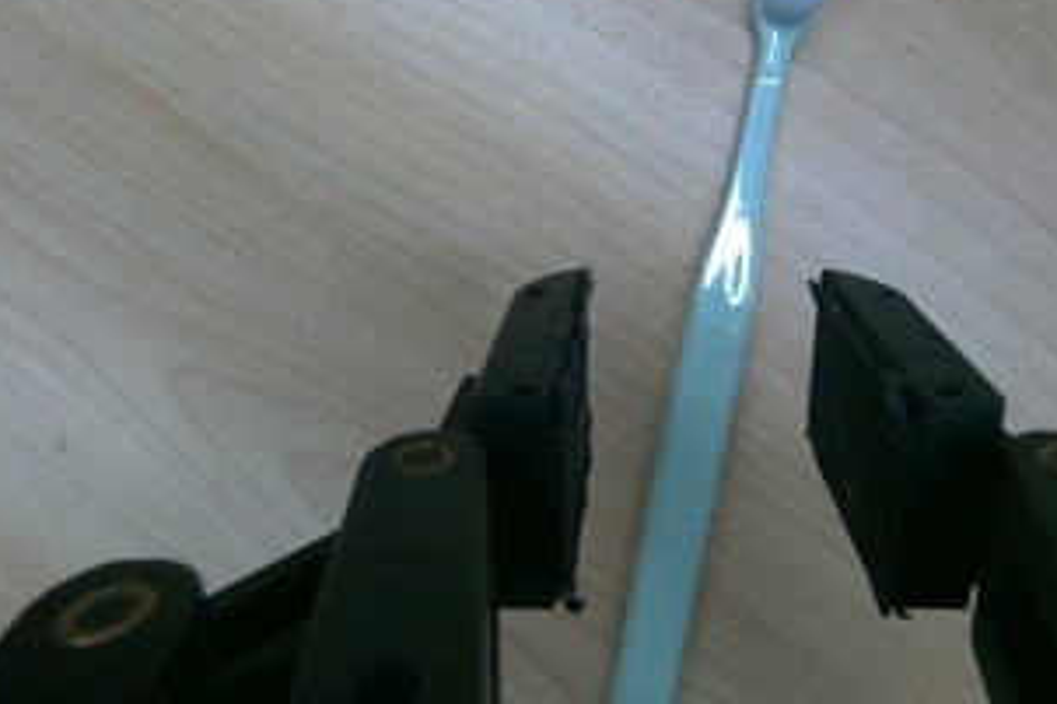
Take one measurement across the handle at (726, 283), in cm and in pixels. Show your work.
Actual size ≈ 1.2 cm
Opposite edges: (698, 278), (756, 290)
Size in pixels = √((756 - 698)² + (290 - 278)²) = 59 px
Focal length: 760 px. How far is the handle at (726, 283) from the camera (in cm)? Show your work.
Depth = focal length · actual size / size in pixels = 760 · 1.2 / 59 = 15.5 cm
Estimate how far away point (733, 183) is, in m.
0.151
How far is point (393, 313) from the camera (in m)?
0.152
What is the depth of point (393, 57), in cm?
14.9
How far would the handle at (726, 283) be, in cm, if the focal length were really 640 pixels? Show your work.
Depth = focal length · actual size / size in pixels = 640 · 1.2 / 59 = 13.0 cm
